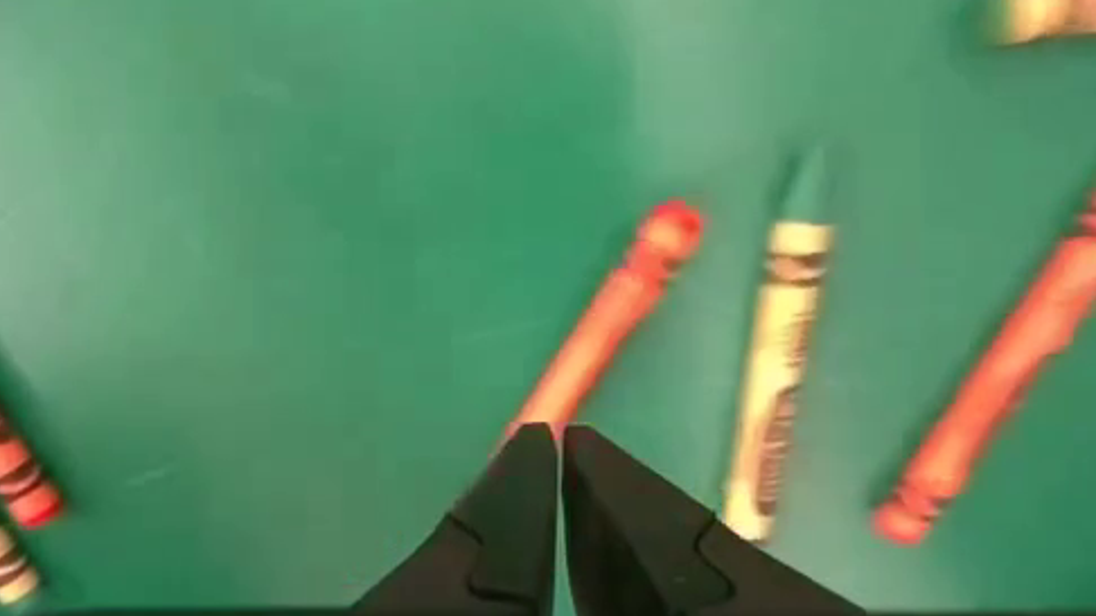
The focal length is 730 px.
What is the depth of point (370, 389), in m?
0.151
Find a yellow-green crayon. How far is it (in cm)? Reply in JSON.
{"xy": [799, 240], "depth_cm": 12.9}
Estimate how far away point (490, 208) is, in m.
0.137
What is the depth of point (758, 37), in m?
0.124
